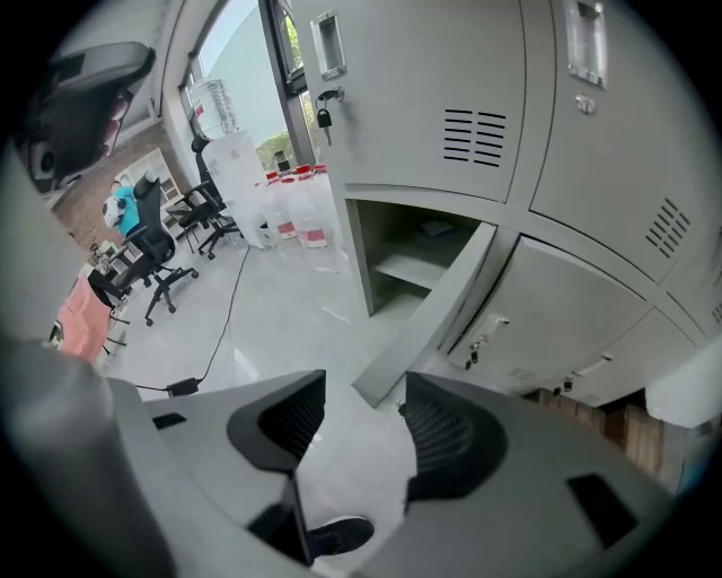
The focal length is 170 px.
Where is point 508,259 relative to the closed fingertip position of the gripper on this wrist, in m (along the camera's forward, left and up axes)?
(0.092, -0.212, 0.097)

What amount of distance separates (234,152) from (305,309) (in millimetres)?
1098

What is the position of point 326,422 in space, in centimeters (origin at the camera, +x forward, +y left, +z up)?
(44.1, 11.6, -41.1)

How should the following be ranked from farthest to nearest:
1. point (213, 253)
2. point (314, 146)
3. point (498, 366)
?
1. point (213, 253)
2. point (314, 146)
3. point (498, 366)

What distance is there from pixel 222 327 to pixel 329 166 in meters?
0.955

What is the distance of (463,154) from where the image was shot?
149mm

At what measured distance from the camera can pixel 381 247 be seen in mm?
530

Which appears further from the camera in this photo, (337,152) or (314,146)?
(314,146)

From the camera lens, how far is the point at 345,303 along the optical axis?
725 mm

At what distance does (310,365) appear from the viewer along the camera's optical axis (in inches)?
22.51

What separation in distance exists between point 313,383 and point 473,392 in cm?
7.9

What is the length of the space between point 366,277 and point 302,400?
1.361 ft

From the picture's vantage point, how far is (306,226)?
2.386 ft

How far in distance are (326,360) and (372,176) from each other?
1.858 ft

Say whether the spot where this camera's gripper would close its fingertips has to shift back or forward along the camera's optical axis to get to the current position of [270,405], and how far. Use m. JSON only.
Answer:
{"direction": "back", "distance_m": 0.053}

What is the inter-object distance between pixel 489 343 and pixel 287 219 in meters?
1.009

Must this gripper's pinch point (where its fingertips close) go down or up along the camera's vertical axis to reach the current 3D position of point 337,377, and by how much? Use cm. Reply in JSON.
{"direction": "down", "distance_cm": 24.2}

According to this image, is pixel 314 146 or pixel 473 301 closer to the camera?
pixel 473 301

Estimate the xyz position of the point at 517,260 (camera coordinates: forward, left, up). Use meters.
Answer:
(0.179, -0.202, 0.039)

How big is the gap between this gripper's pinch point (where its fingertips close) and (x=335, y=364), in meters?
0.508

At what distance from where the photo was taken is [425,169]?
186 mm

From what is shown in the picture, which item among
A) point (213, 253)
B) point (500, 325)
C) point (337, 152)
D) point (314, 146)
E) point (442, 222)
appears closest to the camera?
point (337, 152)

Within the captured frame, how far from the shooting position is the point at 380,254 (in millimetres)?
510

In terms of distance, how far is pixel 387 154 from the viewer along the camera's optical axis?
19.5 centimetres

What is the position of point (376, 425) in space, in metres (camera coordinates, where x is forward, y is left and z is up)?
(0.422, -0.035, -0.396)

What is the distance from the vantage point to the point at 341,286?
2.604 ft

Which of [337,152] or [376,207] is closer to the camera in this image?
[337,152]
